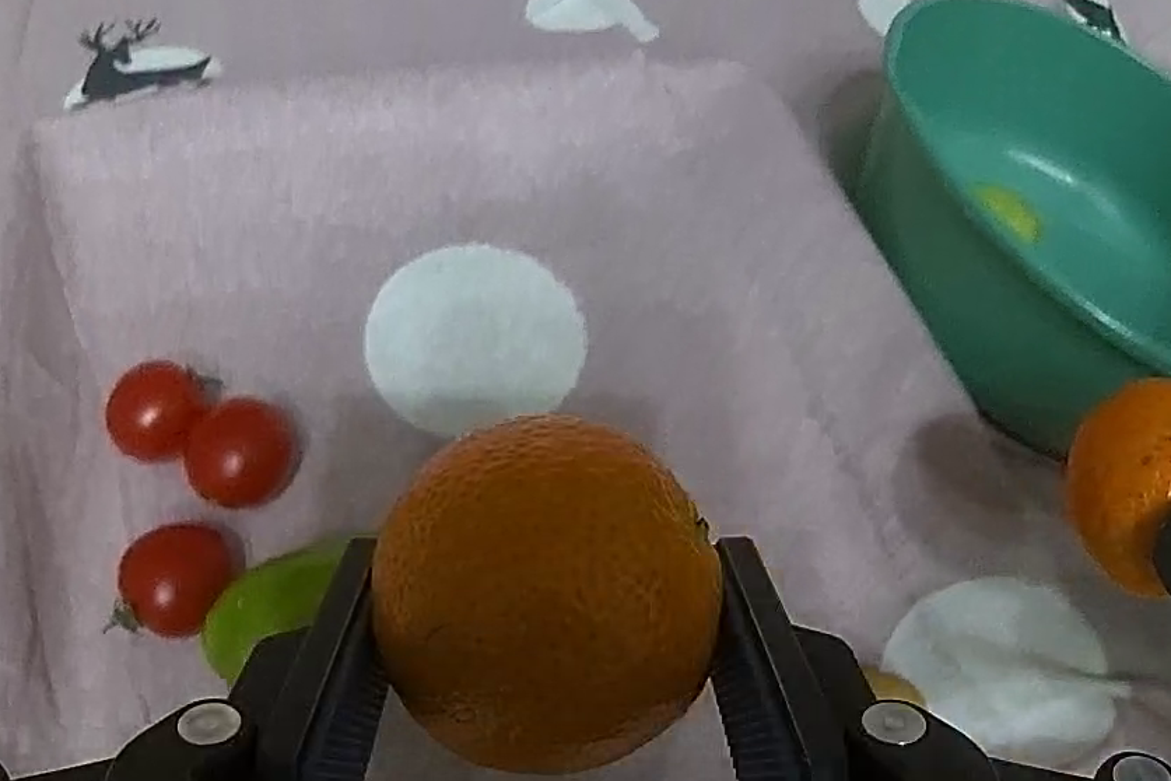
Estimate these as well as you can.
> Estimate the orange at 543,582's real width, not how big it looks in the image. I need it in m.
0.041 m
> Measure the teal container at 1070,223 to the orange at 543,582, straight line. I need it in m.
0.358 m
